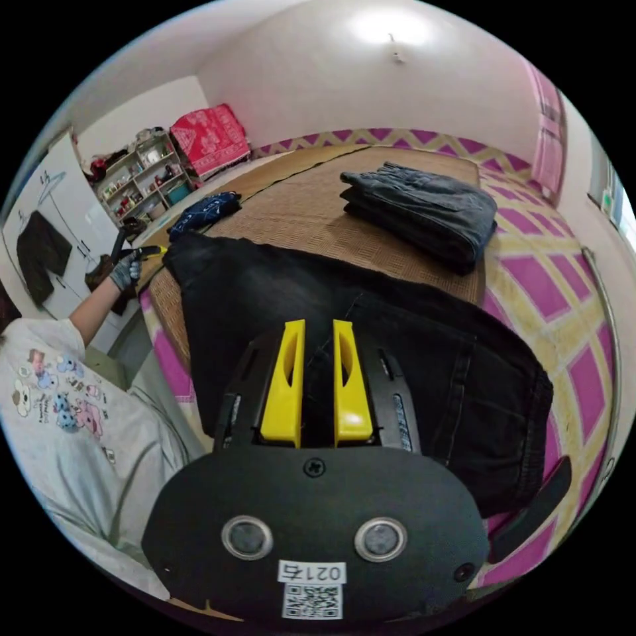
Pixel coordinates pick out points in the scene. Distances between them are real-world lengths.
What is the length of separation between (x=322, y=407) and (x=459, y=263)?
11.97 inches

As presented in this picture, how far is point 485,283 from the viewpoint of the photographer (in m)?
0.263

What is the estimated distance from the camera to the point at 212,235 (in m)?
0.588

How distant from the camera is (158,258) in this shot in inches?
25.37

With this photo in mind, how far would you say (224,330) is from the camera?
300 mm

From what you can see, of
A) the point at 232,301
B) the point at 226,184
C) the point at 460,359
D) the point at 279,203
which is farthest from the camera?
the point at 226,184

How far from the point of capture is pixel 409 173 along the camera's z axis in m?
0.368

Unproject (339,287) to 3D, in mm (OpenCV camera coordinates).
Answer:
(32, -61, 306)

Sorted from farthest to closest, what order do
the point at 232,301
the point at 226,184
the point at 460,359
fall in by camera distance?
the point at 226,184
the point at 232,301
the point at 460,359

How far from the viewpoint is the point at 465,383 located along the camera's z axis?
181mm

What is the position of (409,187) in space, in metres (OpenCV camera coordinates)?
(0.206, -0.312, 0.334)

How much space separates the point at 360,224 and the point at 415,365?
354 millimetres

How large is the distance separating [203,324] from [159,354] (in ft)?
0.578

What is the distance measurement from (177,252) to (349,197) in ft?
2.181

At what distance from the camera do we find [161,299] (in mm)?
447

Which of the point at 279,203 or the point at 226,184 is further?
the point at 226,184

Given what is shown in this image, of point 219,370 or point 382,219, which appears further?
point 382,219

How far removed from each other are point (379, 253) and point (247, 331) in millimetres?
287

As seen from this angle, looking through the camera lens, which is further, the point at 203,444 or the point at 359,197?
the point at 359,197

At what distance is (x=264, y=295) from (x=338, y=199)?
43.1 cm

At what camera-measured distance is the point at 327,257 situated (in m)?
0.355

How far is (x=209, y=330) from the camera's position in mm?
306

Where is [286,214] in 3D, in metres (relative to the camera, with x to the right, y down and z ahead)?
(-0.107, -0.348, 0.532)
